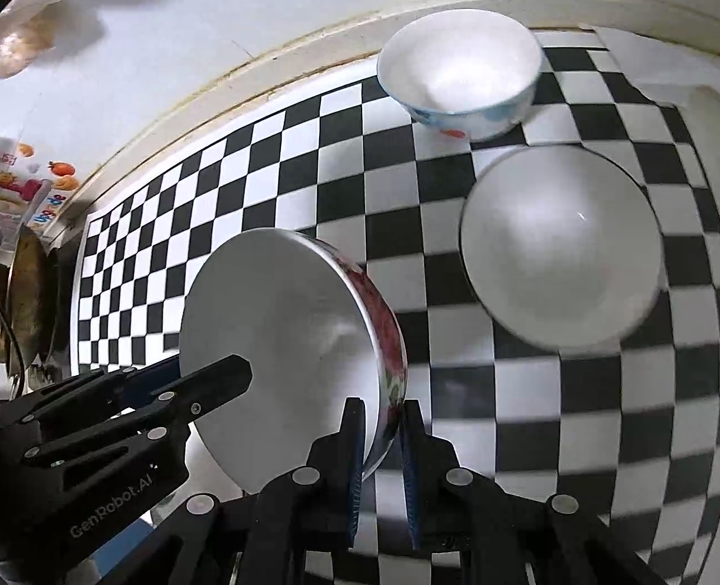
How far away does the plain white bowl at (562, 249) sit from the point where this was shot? That's 0.170 metres.
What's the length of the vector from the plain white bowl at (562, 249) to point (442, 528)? Roughly 0.166 metres in a straight line.
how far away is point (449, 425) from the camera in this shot Approximately 0.193 metres.
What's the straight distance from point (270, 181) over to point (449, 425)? Just about 0.240 metres.
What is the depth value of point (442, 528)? Close to 0.059 metres.
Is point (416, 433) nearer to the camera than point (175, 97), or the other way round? Point (416, 433) is the nearer one.
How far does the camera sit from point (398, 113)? That's 0.239 metres.
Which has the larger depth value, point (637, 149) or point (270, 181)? I think point (270, 181).
